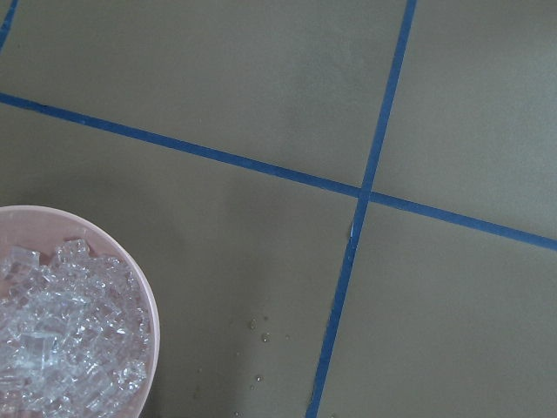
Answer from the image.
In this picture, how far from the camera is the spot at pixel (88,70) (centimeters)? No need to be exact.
41 centimeters
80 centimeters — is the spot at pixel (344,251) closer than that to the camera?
Yes
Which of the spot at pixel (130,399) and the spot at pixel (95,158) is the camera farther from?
The spot at pixel (95,158)
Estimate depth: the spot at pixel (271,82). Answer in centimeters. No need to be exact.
41 centimeters
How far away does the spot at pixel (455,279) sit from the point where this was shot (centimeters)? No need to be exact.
39 centimeters
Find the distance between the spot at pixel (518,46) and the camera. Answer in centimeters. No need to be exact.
42 centimeters
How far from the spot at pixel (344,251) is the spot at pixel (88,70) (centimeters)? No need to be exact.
32 centimeters
